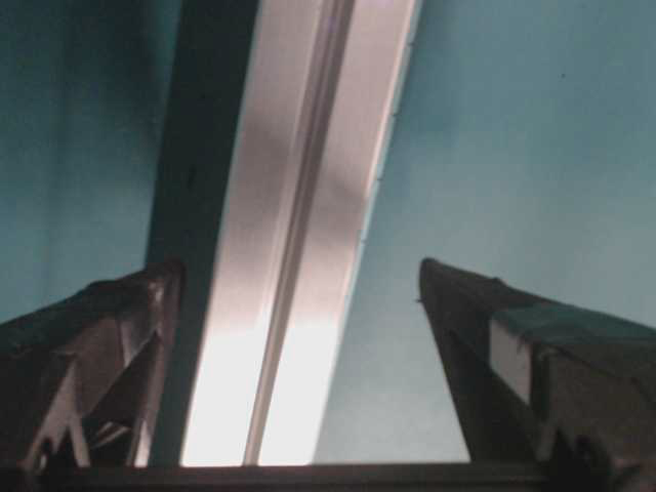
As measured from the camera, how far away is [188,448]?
141 mm

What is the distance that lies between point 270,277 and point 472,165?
0.091 metres

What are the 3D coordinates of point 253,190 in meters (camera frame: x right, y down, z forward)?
(-0.011, -0.009, 0.115)

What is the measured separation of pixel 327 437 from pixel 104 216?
0.321ft

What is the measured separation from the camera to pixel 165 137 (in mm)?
179

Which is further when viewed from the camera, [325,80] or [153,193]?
[153,193]

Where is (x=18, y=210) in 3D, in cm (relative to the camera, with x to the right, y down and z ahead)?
(-8.3, -0.9, 18.2)

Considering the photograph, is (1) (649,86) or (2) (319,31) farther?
(1) (649,86)

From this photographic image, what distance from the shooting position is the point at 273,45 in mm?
110

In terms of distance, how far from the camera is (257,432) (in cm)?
13.1

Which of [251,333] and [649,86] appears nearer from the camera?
[251,333]

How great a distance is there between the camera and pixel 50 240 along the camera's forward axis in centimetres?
18.5

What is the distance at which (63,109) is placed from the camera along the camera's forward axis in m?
0.176

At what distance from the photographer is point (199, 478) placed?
76mm

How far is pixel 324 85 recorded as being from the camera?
0.116 metres

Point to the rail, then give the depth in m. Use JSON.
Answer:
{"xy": [309, 134], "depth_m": 0.118}

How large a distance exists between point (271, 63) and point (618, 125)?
122 millimetres

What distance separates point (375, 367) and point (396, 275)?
31 mm
